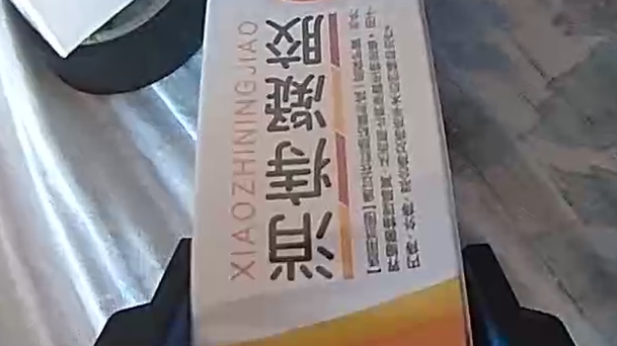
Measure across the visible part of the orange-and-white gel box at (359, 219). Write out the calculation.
True size ≈ 4.1 cm
Edge pixels: (194, 229), (453, 214)
Size in pixels = √((453 - 194)² + (229 - 214)²) = 259 px
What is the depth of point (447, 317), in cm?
8.6
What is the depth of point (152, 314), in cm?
8.6
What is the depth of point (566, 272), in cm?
11.7
